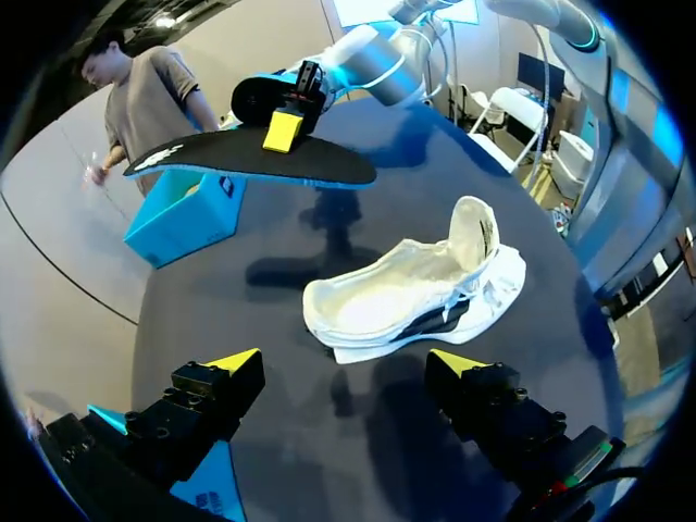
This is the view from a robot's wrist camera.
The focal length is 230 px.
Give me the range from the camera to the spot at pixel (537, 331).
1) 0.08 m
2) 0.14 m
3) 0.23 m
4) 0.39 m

3) 0.23 m

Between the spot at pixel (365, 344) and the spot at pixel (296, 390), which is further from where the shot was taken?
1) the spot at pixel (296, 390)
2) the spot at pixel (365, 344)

1) the spot at pixel (296, 390)

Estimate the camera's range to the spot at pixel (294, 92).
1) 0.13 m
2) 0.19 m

2) 0.19 m

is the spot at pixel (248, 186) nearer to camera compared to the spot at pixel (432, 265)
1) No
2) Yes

1) No

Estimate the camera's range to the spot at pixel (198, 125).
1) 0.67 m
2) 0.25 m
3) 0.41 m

1) 0.67 m

